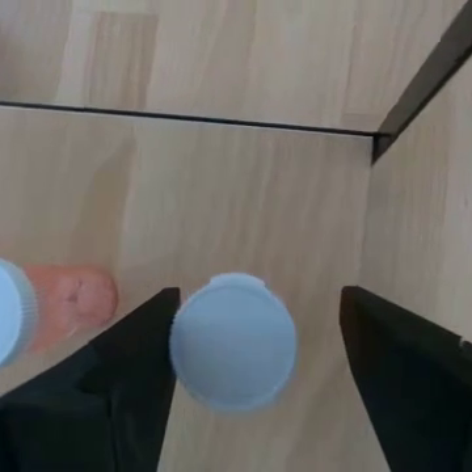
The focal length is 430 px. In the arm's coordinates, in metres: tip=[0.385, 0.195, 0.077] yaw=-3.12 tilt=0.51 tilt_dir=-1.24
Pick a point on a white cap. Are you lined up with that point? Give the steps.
White cap: at (234, 344)
Spot straight below the gripper: (273, 308)
Gap right in the image ~ -0.006 m
Gap up in the image ~ -0.006 m
Image right, in the arm's axes = (cos(yaw), sin(yaw)) = (cos(-3.12), sin(-3.12)) = (-1.000, -0.022)
Image up, in the arm's axes = (-sin(yaw), cos(yaw)) = (0.022, -1.000)
Move = gap right * image right + gap up * image up = -0.006 * (-1.000, -0.022) + (-0.006) * (0.022, -1.000) = (0.006, 0.006) m
Goal = tip + move = (0.385, 0.195) + (0.006, 0.006) = (0.391, 0.201) m
Length of the move = sqrt(0.006**2 + 0.006**2) = 0.008 m
Lined up (within 0.02 m)? 0.008 < 0.02, so yes
